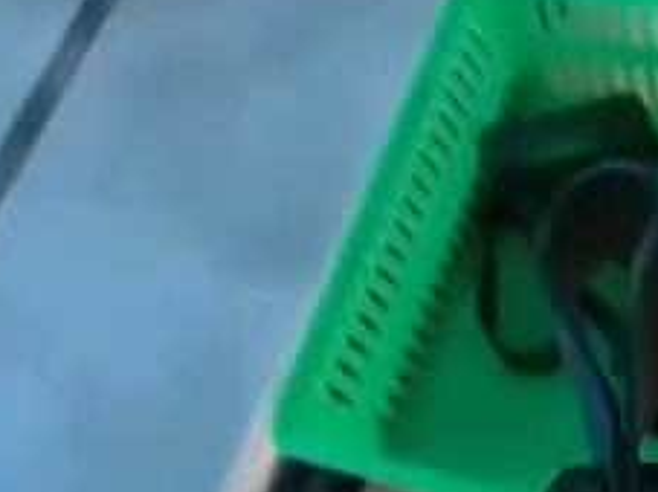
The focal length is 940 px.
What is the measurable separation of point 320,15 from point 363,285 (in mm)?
1459

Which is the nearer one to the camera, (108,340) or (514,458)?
(514,458)

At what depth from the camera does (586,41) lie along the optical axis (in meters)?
0.268

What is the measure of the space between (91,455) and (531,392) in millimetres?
1267

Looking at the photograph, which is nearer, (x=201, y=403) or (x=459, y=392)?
(x=459, y=392)

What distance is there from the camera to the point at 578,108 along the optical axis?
0.906ft

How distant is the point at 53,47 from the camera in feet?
6.274

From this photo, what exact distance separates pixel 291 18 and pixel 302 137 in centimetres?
25.2

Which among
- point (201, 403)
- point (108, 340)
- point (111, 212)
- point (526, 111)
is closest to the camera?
point (526, 111)

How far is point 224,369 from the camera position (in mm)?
1398

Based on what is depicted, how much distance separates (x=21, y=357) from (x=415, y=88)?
1429 mm

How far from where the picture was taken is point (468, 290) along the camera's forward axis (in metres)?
0.278

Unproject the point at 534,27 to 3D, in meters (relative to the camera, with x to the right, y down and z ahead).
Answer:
(0.060, -0.063, 0.274)

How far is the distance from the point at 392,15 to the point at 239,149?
328 millimetres

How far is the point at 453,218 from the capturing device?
0.275 m

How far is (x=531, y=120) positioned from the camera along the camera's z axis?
0.281 meters

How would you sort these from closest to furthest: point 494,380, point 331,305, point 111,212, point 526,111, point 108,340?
point 331,305 → point 494,380 → point 526,111 → point 108,340 → point 111,212

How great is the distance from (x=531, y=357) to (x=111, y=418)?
126.3 centimetres

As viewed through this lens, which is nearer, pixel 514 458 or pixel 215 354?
pixel 514 458

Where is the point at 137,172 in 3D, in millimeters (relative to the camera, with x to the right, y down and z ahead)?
(-301, -116, 1663)

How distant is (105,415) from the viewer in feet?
4.775

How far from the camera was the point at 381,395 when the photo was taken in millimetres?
258

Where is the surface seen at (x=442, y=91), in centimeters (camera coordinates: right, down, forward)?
(3.2, -4.2, 26.4)
